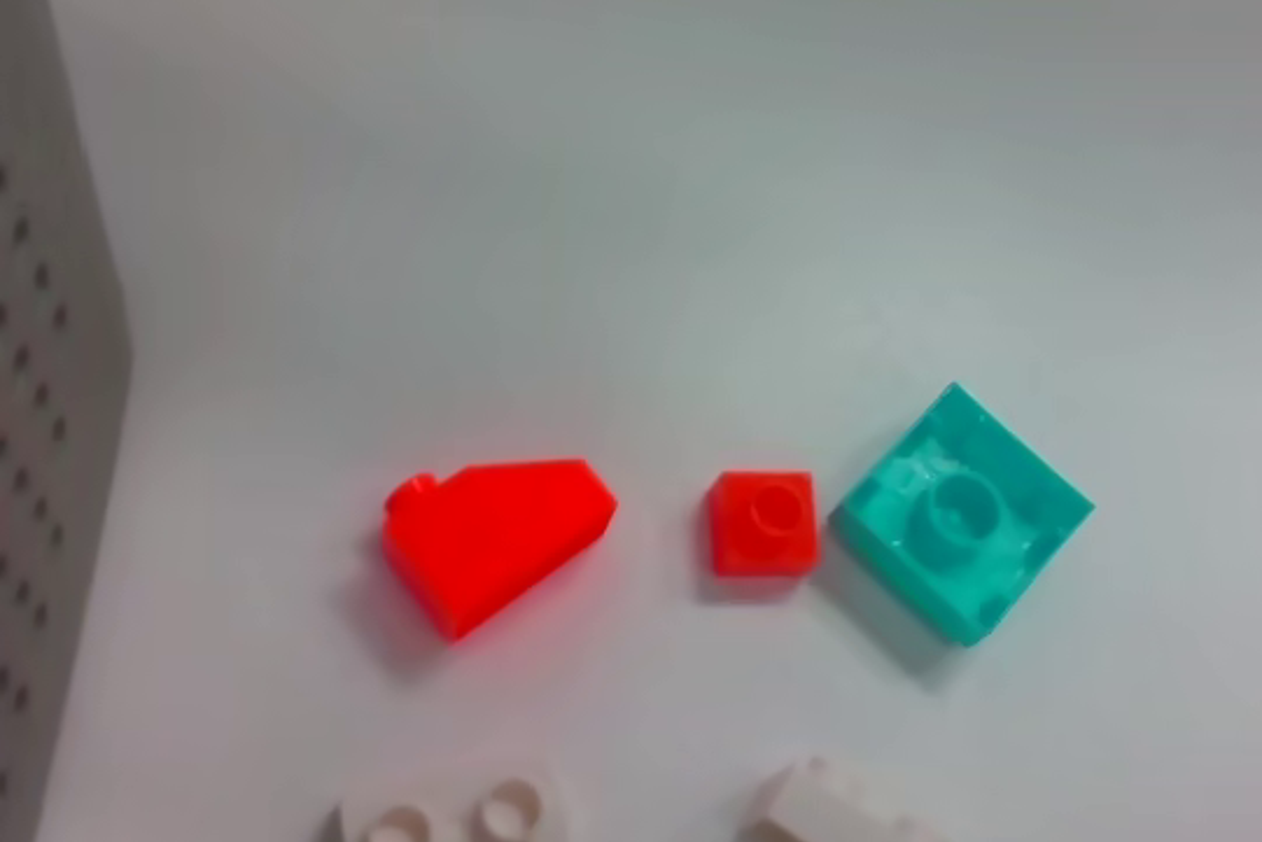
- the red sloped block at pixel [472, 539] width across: 0.8 inches.
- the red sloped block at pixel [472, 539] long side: 1.3 inches.
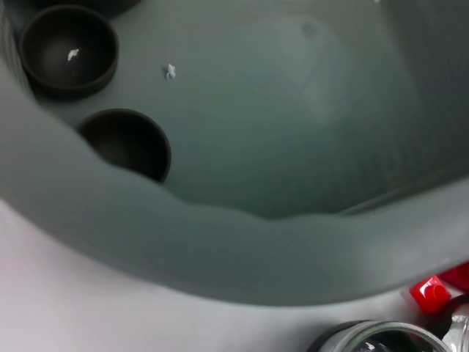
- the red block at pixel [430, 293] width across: 0.7 inches.
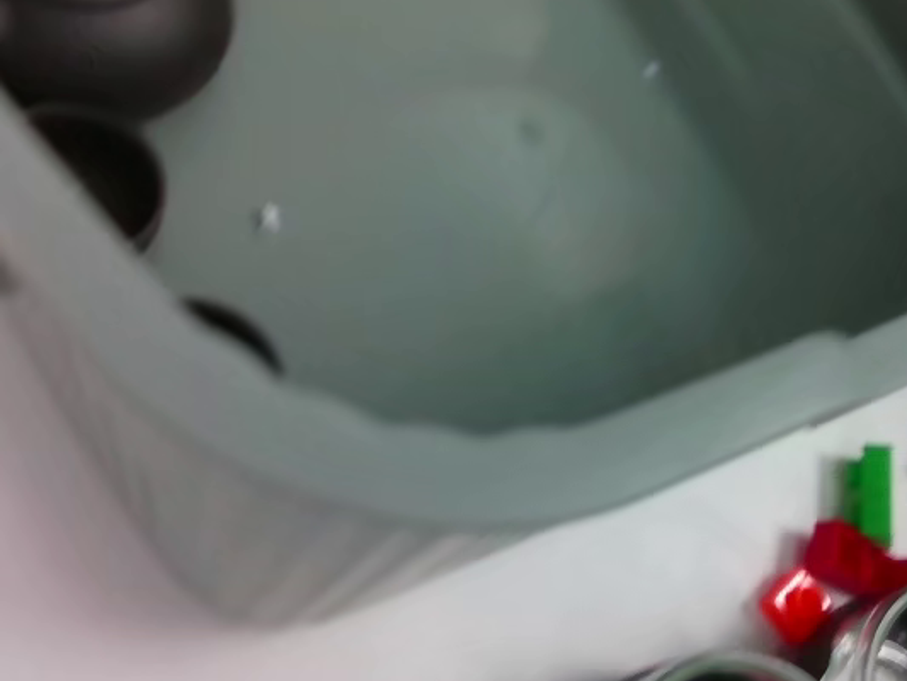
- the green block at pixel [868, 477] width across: 0.6 inches.
